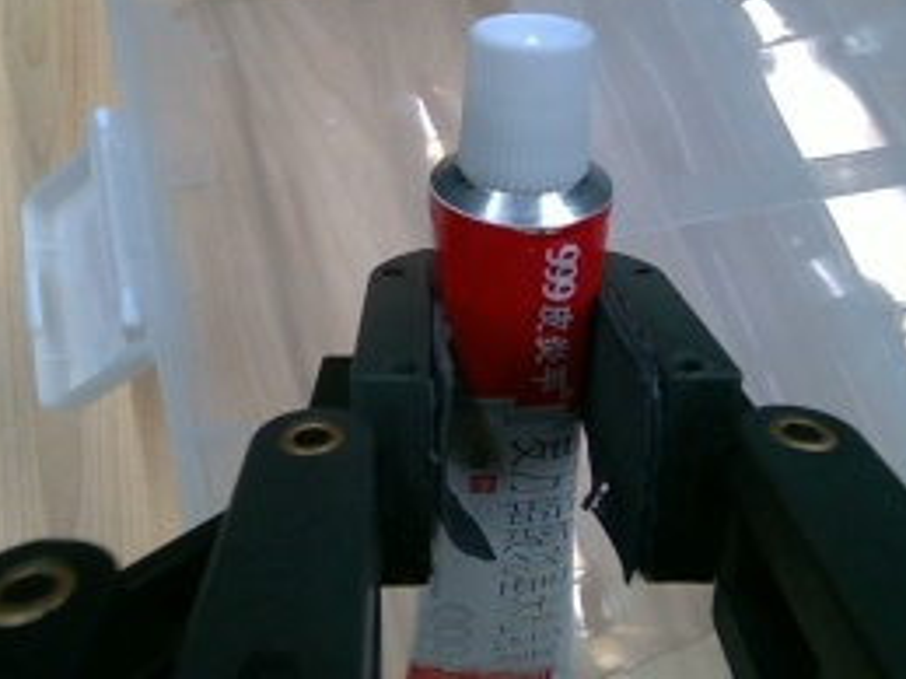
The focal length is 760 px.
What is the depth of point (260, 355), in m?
0.281
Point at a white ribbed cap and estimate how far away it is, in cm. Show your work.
Pixel: (526, 99)
Opposite edges: (522, 191), (530, 16)
Apparent size = √((530 - 522)² + (191 - 16)²) = 175 px
Physical size ≈ 1.9 cm
Distance from the camera = focal length × physical size / apparent size = 760 × 1.9 / 175 = 8.3 cm
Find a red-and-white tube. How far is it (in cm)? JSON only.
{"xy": [522, 194], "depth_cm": 8.6}
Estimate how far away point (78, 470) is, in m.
0.253
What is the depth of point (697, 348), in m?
0.078
